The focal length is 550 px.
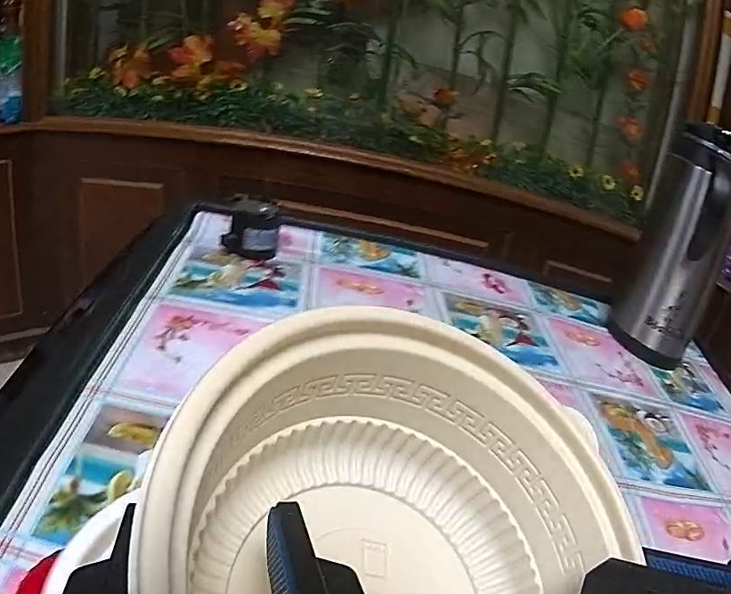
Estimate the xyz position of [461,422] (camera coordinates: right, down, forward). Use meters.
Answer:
(0.031, 0.038, 0.169)

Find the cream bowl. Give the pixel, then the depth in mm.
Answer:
[379,505], 160 mm

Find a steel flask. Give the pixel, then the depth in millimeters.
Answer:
(674, 256), 631 millimeters

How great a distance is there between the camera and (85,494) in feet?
0.906

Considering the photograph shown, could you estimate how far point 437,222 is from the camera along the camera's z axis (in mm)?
1444

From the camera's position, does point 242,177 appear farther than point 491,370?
Yes

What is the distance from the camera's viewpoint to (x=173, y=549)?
8.5 cm

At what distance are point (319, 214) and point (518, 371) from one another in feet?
4.202

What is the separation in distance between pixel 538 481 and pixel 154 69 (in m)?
1.404

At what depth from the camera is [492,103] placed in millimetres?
1433

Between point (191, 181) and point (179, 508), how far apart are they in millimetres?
1360

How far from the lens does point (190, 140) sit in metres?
1.300

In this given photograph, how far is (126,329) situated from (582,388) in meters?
0.459

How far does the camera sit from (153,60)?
126.0cm

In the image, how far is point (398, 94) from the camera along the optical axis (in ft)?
4.586

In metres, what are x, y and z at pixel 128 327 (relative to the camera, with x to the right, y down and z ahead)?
(-0.204, 0.024, 0.444)

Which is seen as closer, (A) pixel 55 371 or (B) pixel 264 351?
(B) pixel 264 351

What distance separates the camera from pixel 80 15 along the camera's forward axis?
1.200 metres

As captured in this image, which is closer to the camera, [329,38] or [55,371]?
[55,371]
